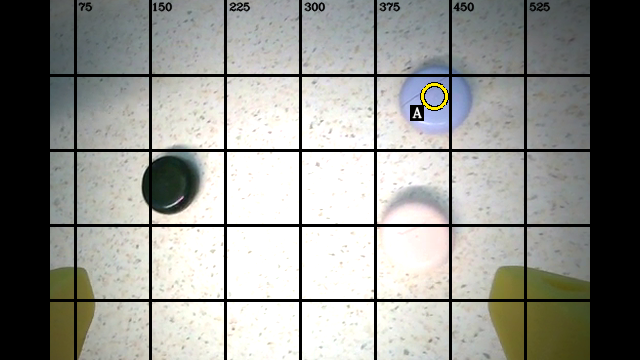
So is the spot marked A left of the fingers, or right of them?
right

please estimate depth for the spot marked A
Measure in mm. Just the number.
279

